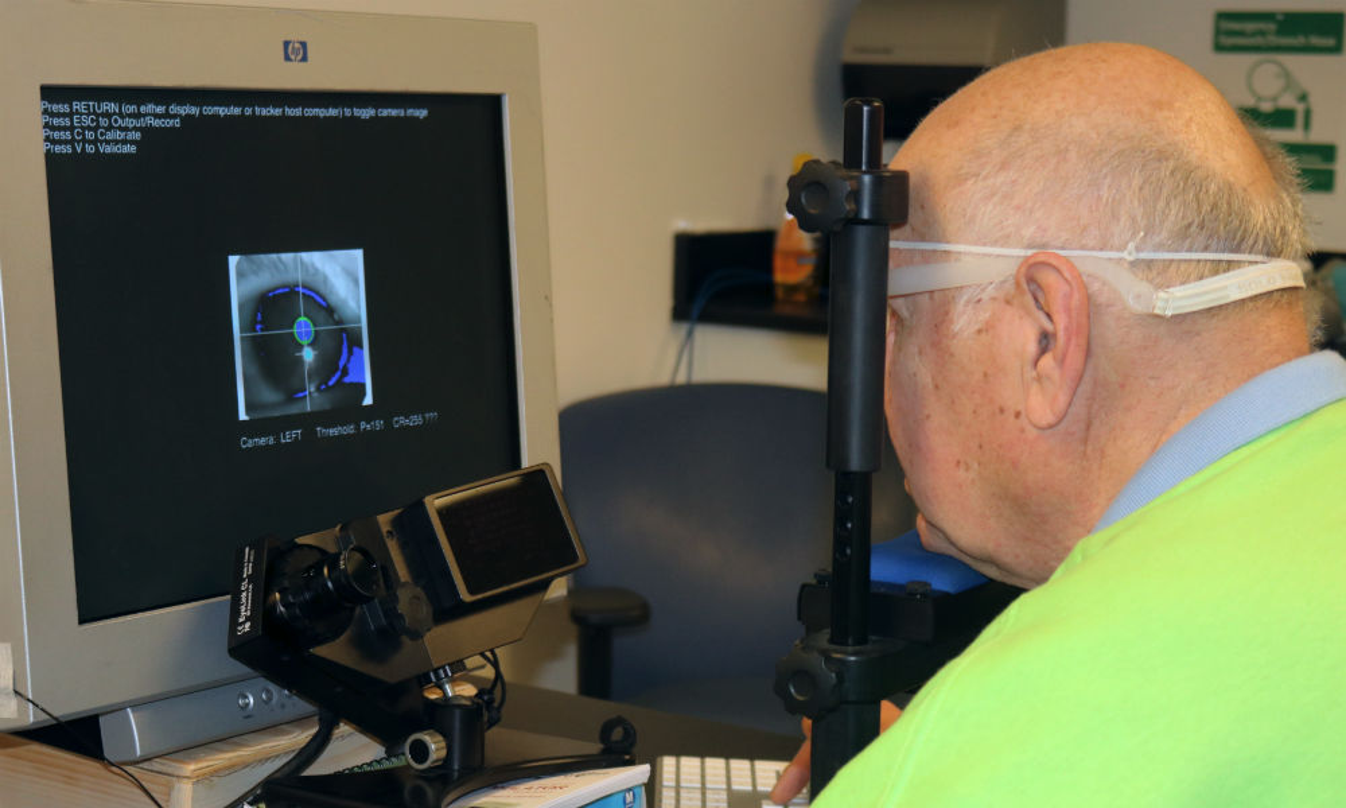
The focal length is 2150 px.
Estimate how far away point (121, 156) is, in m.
1.06
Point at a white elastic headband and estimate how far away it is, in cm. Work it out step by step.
Location: (1103, 270)
Opposite edges: (889, 270), (1300, 282)
Size in pixels = √((1300 - 889)² + (282 - 270)²) = 411 px
Actual size ≈ 19.1 cm
Distance = focal length × actual size / size in pixels = 2150 × 19.1 / 411 = 99.9 cm
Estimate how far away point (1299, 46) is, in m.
2.31
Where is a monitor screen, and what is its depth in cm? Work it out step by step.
Location: (268, 317)
Opposite edges: (78, 608), (430, 94)
Size in pixels = √((430 - 78)² + (608 - 94)²) = 623 px
Actual size ≈ 31.9 cm
Distance = focal length × actual size / size in pixels = 2150 × 31.9 / 623 = 110.1 cm
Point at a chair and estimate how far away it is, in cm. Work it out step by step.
Location: (703, 540)
Opposite edges: (676, 710), (727, 384)
Size in pixels = √((727 - 676)² + (710 - 384)²) = 330 px
Actual size ≈ 29.0 cm
Distance = focal length × actual size / size in pixels = 2150 × 29.0 / 330 = 188.9 cm
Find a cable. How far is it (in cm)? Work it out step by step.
Location: (700, 303)
Opposite edges: (669, 383), (739, 268)
Size in pixels = √((739 - 669)² + (383 - 268)²) = 135 px
Actual size ≈ 13.7 cm
Distance = focal length × actual size / size in pixels = 2150 × 13.7 / 135 = 218.2 cm
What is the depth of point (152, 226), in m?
1.07
